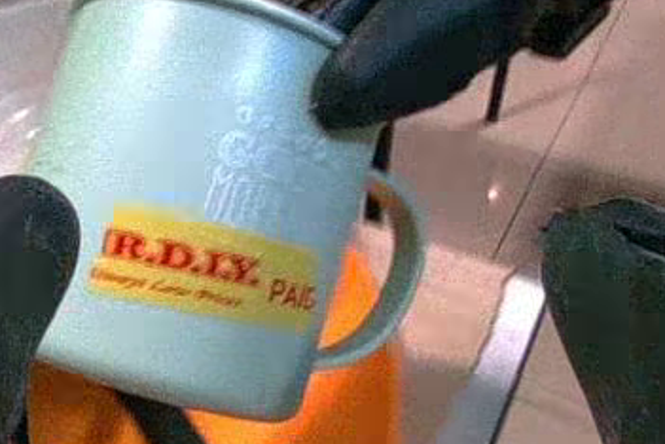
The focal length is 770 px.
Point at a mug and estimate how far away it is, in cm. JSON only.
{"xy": [216, 198], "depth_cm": 16.0}
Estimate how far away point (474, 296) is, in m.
0.31
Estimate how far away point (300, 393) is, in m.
0.17
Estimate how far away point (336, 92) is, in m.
0.16
